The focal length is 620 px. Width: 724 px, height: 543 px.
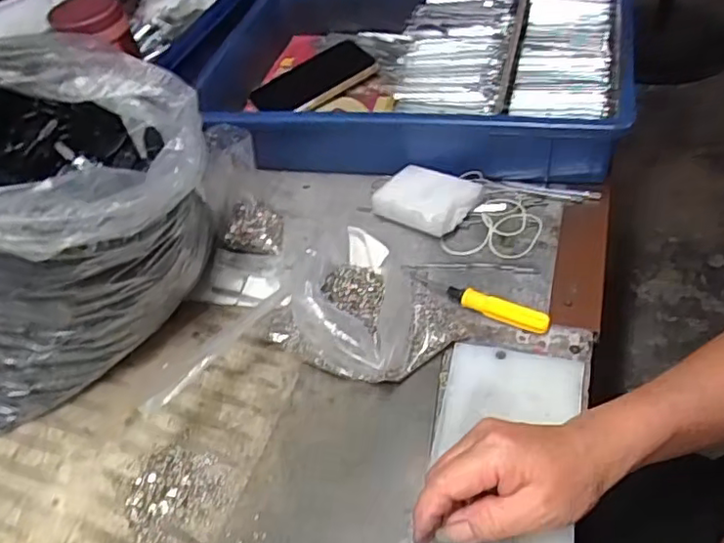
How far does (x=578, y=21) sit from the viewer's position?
633mm

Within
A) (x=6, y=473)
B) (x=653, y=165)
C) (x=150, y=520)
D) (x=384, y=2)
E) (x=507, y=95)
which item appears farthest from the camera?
(x=653, y=165)

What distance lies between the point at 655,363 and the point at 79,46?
0.994 meters

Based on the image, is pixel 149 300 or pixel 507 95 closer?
pixel 149 300

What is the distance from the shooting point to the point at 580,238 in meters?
0.505

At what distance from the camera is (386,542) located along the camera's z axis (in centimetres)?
38.2

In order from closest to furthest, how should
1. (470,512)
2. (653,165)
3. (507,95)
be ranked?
(470,512) → (507,95) → (653,165)

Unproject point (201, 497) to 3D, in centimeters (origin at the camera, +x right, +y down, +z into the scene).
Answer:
(-10.7, 15.1, 42.3)

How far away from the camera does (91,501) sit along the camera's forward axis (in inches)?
17.15

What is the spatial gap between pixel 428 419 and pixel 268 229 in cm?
23.6

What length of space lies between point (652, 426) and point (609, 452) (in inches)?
1.21

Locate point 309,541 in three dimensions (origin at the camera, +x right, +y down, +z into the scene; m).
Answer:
(-0.033, 0.169, 0.392)

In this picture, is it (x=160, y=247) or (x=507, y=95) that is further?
(x=507, y=95)

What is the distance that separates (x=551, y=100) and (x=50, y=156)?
1.334 ft

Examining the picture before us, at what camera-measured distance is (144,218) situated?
378mm

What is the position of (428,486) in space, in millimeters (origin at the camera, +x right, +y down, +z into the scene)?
(37, 118, 338)

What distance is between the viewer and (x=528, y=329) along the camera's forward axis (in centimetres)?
45.9

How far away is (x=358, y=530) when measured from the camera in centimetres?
39.2

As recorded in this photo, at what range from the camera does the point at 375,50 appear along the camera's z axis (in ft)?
2.390

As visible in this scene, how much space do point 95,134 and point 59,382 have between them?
0.597 ft

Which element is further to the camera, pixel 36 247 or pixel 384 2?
pixel 384 2

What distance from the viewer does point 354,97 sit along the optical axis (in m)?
0.696

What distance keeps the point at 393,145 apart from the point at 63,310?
1.013 ft
